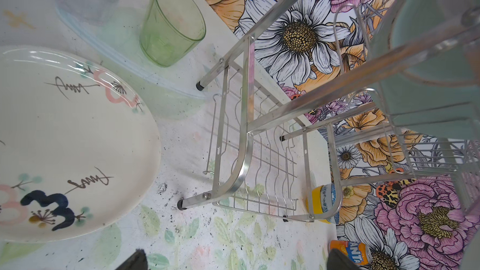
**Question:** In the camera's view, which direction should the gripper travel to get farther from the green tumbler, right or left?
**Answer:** Right.

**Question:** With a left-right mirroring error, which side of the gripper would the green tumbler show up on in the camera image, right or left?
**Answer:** Right.

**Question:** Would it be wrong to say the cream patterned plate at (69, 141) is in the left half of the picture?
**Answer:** No.

